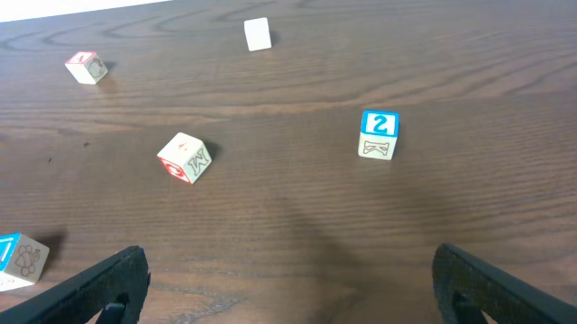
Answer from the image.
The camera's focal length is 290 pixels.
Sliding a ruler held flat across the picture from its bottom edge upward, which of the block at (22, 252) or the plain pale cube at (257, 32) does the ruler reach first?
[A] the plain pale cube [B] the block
B
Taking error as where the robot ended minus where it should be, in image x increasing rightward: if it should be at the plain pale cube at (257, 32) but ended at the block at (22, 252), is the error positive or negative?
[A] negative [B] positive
A
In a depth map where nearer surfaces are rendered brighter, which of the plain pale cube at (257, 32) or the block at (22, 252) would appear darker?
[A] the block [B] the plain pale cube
B
